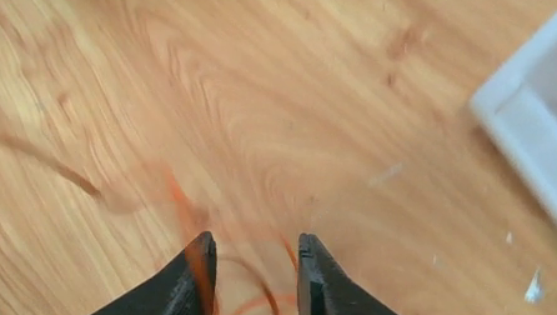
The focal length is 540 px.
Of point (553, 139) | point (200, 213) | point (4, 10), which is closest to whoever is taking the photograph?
point (553, 139)

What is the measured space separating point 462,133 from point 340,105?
0.072 metres

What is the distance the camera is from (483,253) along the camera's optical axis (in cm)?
26.8

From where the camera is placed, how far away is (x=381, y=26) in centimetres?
35.1

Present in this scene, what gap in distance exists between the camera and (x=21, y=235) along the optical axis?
0.982ft

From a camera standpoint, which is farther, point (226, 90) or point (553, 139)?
point (226, 90)

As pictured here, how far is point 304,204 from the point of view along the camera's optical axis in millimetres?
292

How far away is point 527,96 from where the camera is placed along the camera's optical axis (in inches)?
10.25

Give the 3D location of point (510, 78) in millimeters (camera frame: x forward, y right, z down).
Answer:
(264, 114, -39)

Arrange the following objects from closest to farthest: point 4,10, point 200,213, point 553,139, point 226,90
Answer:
point 553,139
point 200,213
point 226,90
point 4,10

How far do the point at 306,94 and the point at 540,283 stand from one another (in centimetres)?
16.5

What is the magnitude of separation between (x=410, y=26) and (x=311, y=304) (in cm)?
28.8

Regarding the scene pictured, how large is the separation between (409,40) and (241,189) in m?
0.145

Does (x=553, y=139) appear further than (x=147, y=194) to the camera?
No

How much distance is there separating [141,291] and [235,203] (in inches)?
7.76

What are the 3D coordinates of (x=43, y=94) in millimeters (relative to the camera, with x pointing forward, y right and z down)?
(350, -153, -41)

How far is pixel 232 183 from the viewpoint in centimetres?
30.3

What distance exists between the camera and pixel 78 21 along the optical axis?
0.381 metres

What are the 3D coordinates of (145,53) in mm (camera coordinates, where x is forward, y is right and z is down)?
(360, -89, -69)

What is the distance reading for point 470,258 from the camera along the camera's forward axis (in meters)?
0.267

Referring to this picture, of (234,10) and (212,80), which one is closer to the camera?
(212,80)

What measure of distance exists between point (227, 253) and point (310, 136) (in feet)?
0.273

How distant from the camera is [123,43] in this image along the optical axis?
14.44 inches
